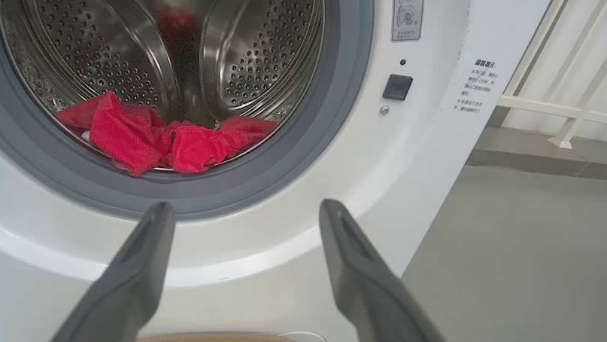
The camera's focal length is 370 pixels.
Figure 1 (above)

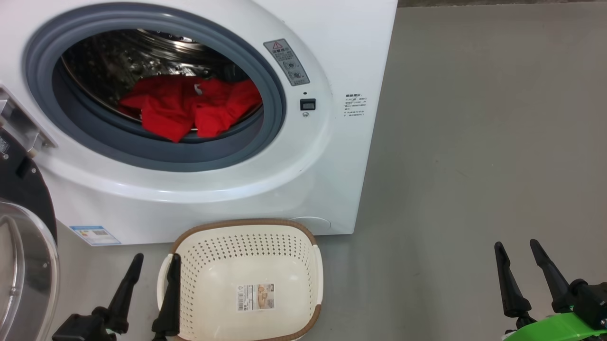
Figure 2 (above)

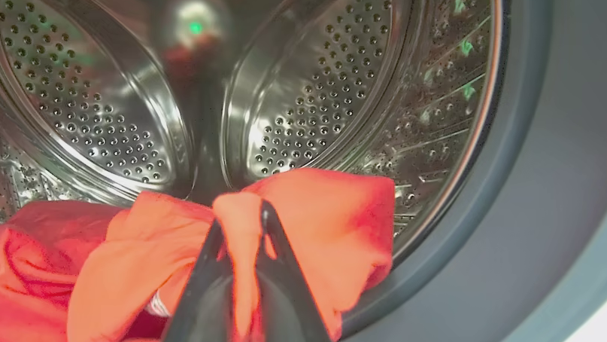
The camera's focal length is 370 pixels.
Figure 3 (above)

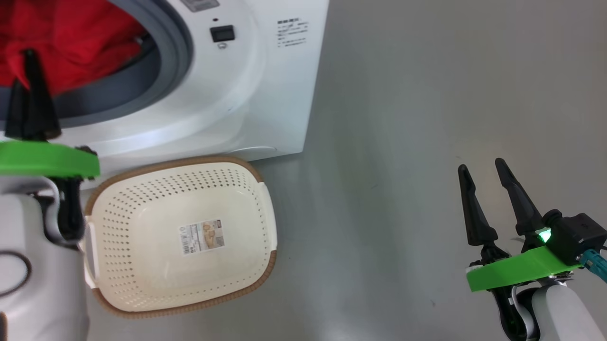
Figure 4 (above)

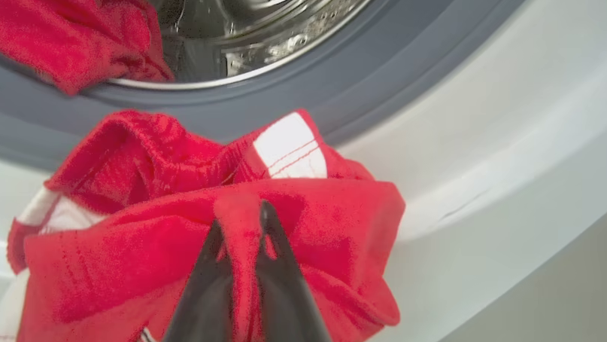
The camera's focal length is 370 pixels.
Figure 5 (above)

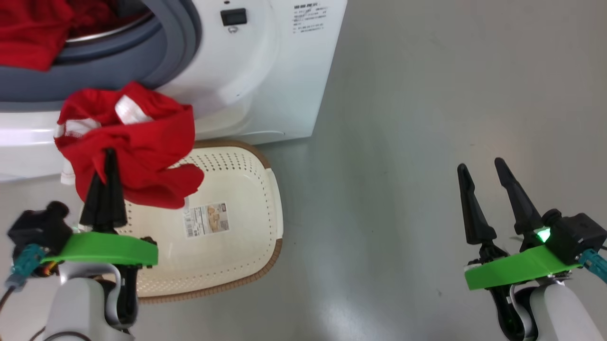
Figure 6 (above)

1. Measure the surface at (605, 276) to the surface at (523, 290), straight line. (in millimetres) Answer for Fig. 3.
~25 millimeters.
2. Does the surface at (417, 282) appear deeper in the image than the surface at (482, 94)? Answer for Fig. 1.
Yes.
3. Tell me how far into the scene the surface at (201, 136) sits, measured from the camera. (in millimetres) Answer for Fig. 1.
~381 millimeters.
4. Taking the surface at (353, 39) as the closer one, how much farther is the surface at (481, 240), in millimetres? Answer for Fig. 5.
~57 millimeters.
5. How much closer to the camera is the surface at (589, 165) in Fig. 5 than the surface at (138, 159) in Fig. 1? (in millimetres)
154 millimeters.
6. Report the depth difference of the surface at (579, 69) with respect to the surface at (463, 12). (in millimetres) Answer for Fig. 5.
~28 millimeters.
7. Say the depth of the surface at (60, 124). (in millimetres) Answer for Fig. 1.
~317 millimeters.
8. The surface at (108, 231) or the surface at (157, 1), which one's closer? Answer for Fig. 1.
The surface at (108, 231).
